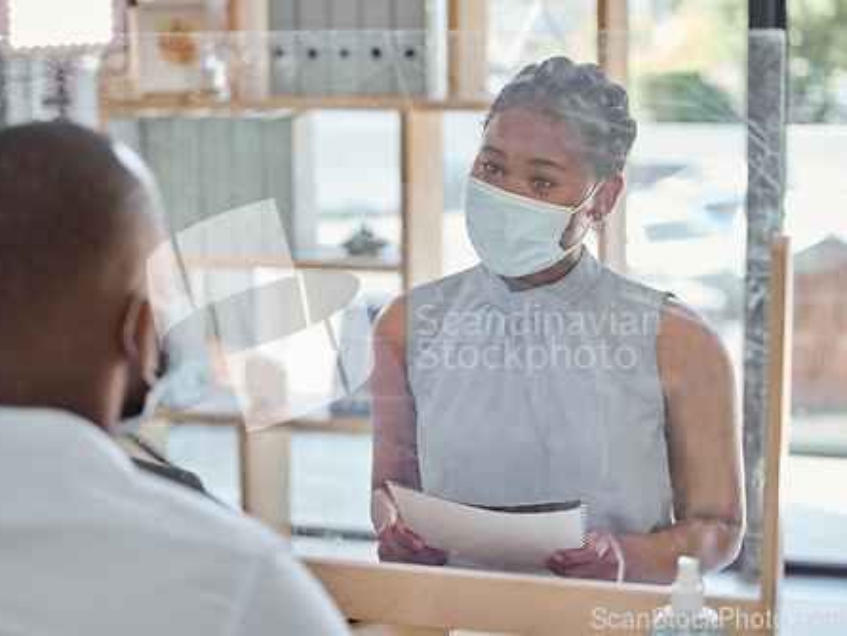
What's the depth of the spiral notebook located at 493,530 in this frame?
The camera is 2.27 meters from the spiral notebook located at 493,530.
If I'm looking through this camera, how far away is the white face mask located at 516,229?
The white face mask located at 516,229 sits about 2.30 meters away.
Estimate the woman wearing face mask located at 556,358's real width, not how big it looks in the image.
That'd be about 0.43 meters.
